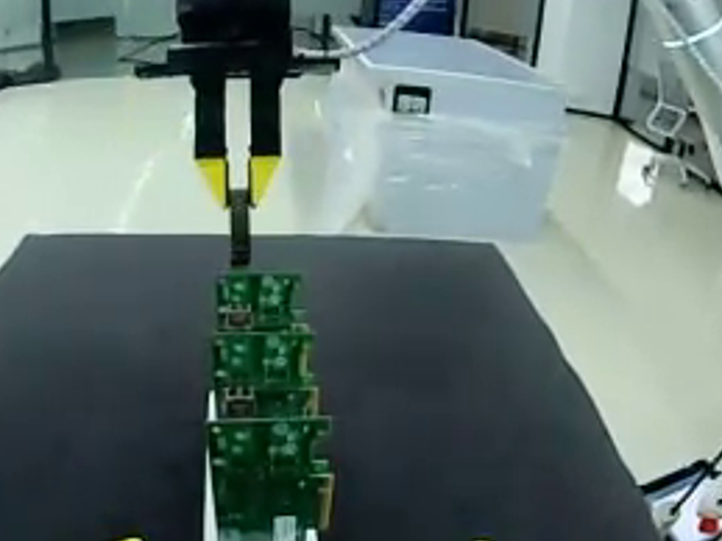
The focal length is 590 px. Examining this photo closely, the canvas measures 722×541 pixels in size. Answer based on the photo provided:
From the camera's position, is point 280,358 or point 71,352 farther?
point 71,352

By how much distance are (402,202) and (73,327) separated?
6.693 feet

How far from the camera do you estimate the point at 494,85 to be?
239.4 cm

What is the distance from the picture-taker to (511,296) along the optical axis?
737 mm

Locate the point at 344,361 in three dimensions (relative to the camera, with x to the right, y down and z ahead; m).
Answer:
(-0.017, 0.091, 0.583)

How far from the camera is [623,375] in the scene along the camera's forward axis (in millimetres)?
1851

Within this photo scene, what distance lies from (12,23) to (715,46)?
239.53 inches

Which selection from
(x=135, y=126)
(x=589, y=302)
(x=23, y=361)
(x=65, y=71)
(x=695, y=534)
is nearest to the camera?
(x=23, y=361)

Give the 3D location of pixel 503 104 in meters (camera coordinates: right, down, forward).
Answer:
(0.618, -0.726, 2.434)

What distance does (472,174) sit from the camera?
8.314ft

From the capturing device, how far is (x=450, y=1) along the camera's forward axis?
4.870m

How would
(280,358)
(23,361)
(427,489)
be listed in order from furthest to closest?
(23,361) → (427,489) → (280,358)

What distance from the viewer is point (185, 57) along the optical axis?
0.356 m

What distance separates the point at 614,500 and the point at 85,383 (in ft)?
1.628

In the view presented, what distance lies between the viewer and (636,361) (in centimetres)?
193.5

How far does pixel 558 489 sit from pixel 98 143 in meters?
3.727

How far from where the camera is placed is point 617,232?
3022 millimetres

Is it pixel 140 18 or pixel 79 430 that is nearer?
pixel 79 430

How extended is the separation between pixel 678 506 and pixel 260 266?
2.314 feet

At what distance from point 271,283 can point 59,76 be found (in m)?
5.622

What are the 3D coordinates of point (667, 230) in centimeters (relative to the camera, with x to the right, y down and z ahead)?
(185.1, -28.2, 320.5)

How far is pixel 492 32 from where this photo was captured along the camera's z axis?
5405 millimetres
